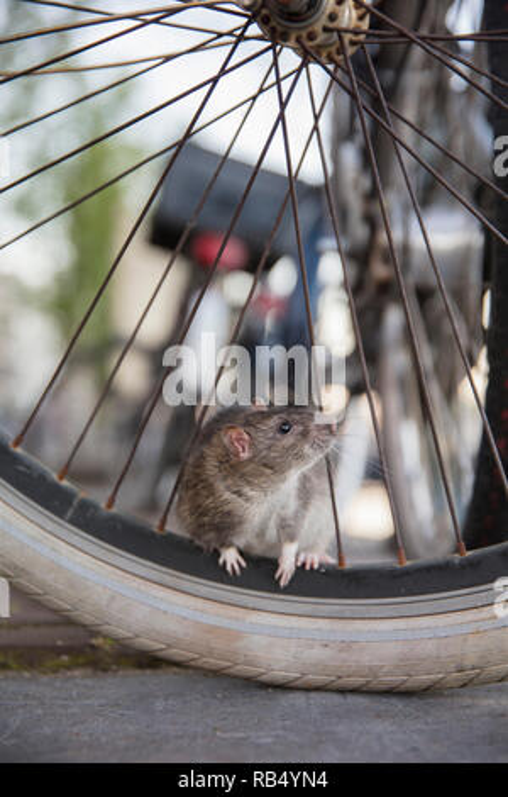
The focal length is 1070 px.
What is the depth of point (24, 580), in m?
0.493
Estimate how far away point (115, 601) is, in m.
0.499
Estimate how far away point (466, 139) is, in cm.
77.2
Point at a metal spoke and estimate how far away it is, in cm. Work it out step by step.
Pixel: (405, 299)
Opposite edges: (339, 34), (461, 553)
Size in the image = sqrt((461 - 339)**2 + (553 - 34)**2) = 533 px
Physical size ~ 25.7 cm
Depth = focal length * physical size / size in the image = 1070 * 25.7 / 533 = 51.6 cm
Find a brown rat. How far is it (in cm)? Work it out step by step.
Pixel: (259, 489)
Opposite edges: (254, 407), (281, 585)
Size in the image = sqrt((281 - 254)**2 + (585 - 407)**2) = 180 px
Physical size ~ 10.3 cm
Depth = focal length * physical size / size in the image = 1070 * 10.3 / 180 = 61.2 cm
